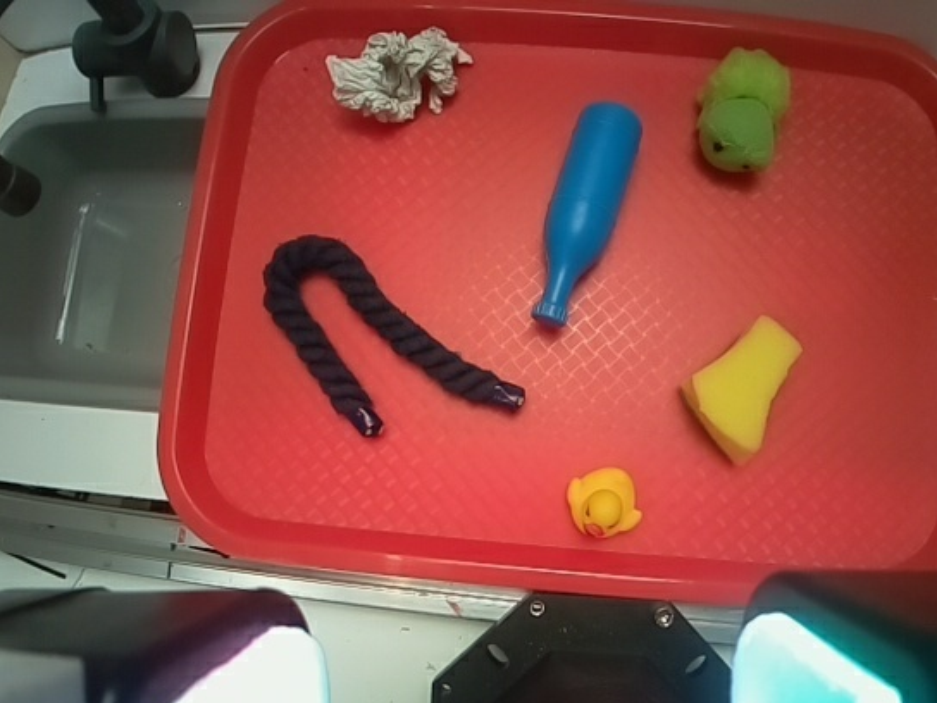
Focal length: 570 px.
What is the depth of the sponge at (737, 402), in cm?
28.3
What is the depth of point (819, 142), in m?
0.296
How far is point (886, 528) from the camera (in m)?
0.276
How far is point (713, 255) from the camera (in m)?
0.292
